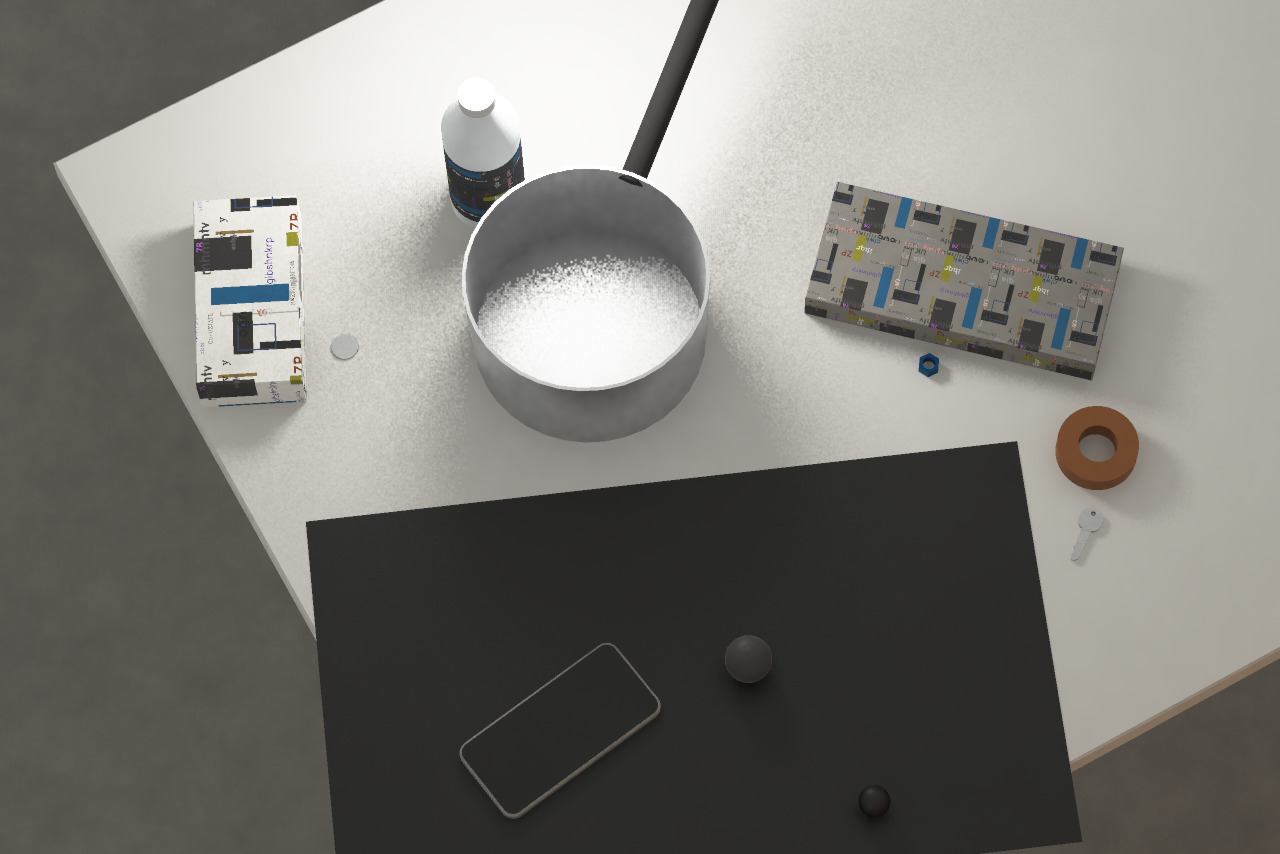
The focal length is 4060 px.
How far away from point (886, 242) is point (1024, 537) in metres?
0.274

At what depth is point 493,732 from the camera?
10.592 ft

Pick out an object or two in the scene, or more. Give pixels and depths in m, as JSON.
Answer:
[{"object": "nut", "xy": [930, 359], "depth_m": 3.350}, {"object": "phone", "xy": [559, 730], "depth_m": 3.228}]

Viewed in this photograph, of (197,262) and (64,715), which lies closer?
(197,262)

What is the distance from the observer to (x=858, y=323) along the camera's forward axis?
3363mm

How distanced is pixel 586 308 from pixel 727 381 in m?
0.134

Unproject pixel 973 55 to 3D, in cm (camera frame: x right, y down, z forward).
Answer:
(28.5, -31.7, 346.3)

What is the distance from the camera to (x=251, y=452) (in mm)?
3334

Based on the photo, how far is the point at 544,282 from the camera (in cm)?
338.3

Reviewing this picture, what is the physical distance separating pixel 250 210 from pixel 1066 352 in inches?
26.95

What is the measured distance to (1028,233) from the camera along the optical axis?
336.2 centimetres

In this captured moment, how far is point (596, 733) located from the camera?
3.227 meters

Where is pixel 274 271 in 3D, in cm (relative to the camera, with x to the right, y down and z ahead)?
(-30.1, -12.8, 334.7)

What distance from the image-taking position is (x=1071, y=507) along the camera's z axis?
10.837 ft

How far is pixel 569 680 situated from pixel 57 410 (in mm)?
1272

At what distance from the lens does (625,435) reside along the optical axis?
3.330 meters

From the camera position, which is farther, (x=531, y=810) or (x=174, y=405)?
(x=174, y=405)
